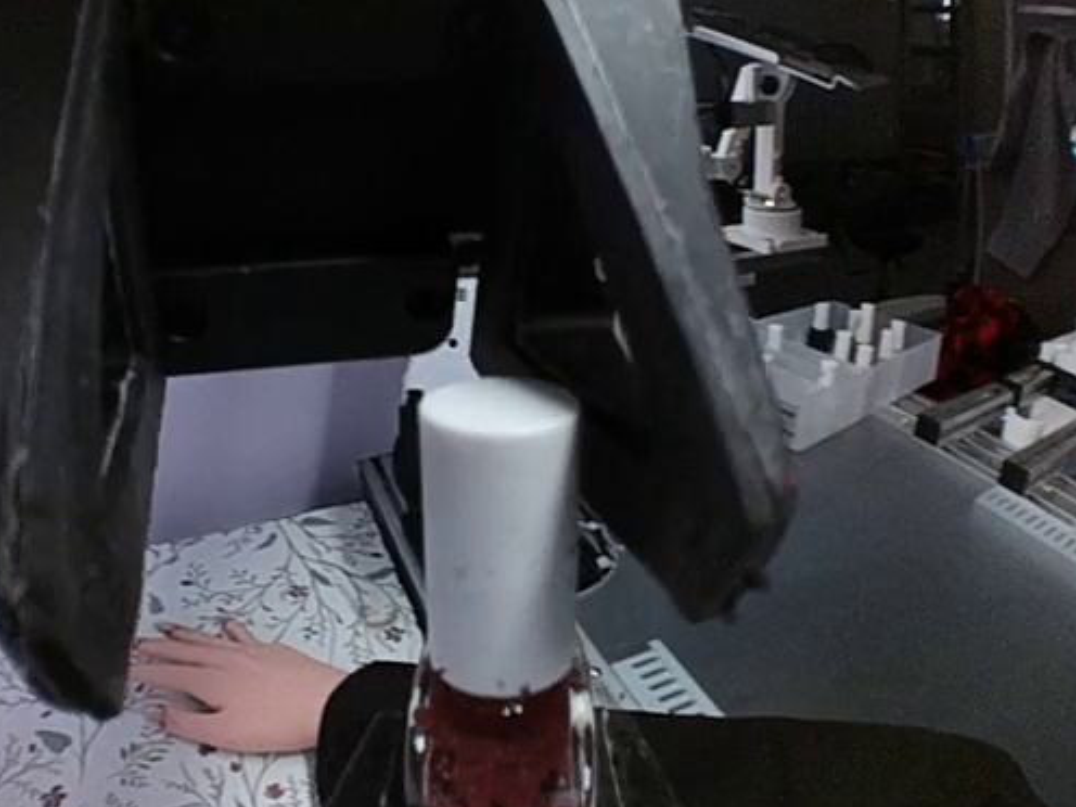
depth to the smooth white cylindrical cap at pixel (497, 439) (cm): 6.4
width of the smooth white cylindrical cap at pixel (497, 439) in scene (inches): 0.6
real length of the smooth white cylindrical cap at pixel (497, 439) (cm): 3.2
